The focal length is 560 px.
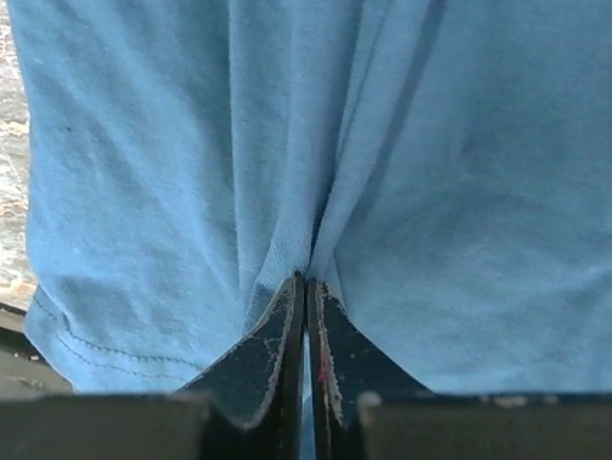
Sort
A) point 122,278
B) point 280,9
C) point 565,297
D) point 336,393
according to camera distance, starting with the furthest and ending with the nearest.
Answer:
point 122,278 > point 565,297 > point 280,9 > point 336,393

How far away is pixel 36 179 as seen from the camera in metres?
0.164

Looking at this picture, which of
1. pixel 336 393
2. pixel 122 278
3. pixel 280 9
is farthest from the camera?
pixel 122 278

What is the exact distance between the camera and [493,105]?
5.27 inches

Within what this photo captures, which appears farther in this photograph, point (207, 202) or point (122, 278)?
point (122, 278)

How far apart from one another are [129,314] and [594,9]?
0.151m

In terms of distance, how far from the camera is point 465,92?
5.27 inches

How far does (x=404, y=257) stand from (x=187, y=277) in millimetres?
65

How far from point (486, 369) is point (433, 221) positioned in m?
0.049

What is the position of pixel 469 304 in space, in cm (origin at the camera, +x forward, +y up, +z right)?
(15.4, -2.0, 4.5)

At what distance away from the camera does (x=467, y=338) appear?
16.0 cm

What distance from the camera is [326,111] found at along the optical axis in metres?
0.127

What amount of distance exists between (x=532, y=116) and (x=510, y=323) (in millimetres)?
58

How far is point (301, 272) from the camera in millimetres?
139

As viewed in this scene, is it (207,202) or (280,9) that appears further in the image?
(207,202)

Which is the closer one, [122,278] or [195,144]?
[195,144]

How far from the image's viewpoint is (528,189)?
0.140m

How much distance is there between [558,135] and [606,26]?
0.026 meters

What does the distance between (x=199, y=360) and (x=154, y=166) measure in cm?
6.3

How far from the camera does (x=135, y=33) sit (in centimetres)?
13.5

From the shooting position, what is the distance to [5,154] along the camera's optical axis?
188 mm

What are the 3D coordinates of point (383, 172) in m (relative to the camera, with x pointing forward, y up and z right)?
(0.144, 0.015, 0.020)

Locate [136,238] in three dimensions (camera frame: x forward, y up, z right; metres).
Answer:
(0.168, -0.002, -0.050)
